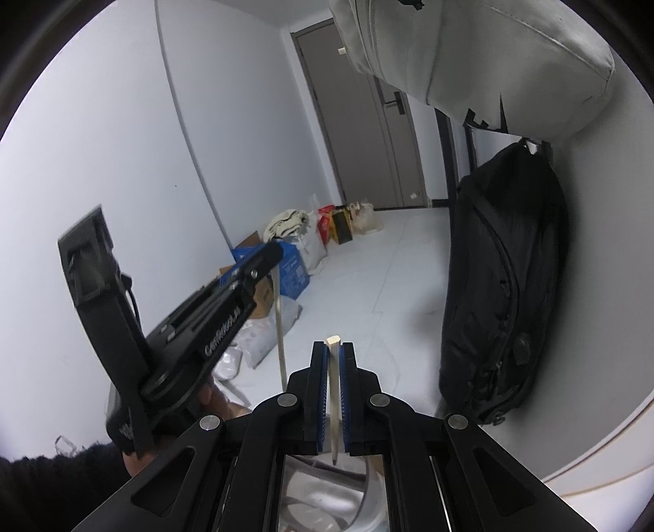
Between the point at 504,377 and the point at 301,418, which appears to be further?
the point at 504,377

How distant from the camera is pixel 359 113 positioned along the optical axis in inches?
73.90

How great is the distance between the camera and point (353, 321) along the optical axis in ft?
3.874

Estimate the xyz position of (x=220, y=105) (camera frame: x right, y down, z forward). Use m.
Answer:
(-0.691, -1.078, 1.128)

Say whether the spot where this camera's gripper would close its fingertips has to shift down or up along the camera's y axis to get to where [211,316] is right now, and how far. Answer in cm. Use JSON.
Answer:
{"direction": "up", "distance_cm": 2.0}

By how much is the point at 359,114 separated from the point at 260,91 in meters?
0.911

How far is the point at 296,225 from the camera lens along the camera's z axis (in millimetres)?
1400

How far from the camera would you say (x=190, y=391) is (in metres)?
0.099

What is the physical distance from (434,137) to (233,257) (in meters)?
1.845

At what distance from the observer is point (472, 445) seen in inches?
1.90

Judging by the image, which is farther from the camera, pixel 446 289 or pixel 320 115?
pixel 320 115

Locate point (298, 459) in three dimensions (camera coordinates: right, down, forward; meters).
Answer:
(-0.033, 0.164, 0.192)

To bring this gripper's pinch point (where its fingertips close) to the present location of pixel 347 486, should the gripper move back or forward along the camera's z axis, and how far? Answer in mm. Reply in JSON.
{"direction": "forward", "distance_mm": 43}

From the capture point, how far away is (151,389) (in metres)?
0.086

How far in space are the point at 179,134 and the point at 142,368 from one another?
4.411 ft

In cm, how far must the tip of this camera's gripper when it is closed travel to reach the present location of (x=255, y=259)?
9.7

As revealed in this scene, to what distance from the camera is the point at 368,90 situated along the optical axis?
1.708 meters

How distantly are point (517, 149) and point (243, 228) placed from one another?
4.732 feet

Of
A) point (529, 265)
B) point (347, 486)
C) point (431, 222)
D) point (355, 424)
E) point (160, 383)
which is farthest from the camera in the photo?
point (431, 222)

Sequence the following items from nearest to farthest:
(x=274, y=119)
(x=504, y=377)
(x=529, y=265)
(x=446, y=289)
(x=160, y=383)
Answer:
(x=160, y=383) → (x=529, y=265) → (x=504, y=377) → (x=446, y=289) → (x=274, y=119)

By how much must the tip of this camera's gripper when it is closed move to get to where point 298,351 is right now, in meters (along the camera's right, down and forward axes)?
(-0.162, 0.269, 0.978)

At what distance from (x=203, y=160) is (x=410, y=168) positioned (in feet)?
5.631

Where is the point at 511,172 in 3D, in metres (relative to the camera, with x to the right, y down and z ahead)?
(0.203, -0.128, 0.214)

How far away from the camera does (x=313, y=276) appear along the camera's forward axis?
1609mm

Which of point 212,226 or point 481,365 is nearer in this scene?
point 481,365

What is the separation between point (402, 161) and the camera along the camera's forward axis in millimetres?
2026

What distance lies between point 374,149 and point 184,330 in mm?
2355
